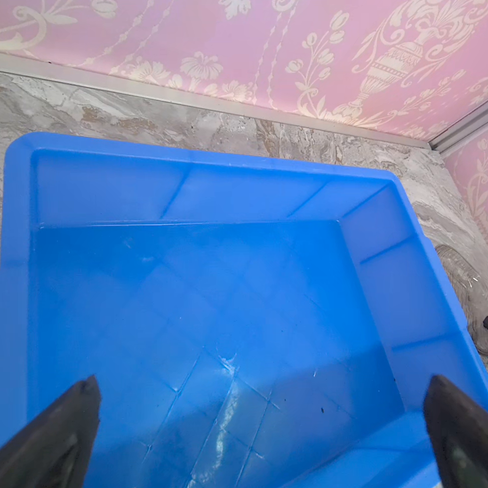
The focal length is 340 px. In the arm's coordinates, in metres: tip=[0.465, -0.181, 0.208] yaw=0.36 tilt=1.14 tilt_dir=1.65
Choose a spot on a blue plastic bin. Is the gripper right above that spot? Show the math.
Blue plastic bin: pixel (243, 288)
Spot straight below the gripper: (116, 427)
Gap right in the image ≈ 0.092 m
Gap up in the image ≈ 0.108 m
Image right, in the arm's axes = (cos(yaw), sin(yaw)) = (cos(0.36), sin(0.36)) = (0.936, 0.352)
Image up, in the arm's axes = (-sin(yaw), cos(yaw)) = (-0.352, 0.936)
Move = gap right * image right + gap up * image up = 0.092 * (0.936, 0.352) + 0.108 * (-0.352, 0.936) = (0.048, 0.133) m
Target = tip + move = (0.465, -0.181) + (0.048, 0.133) = (0.513, -0.048) m
Length of the move = sqrt(0.048^2 + 0.133^2) = 0.141 m
Lined up (within 0.02 m)? 0.141 >= 0.02, so no
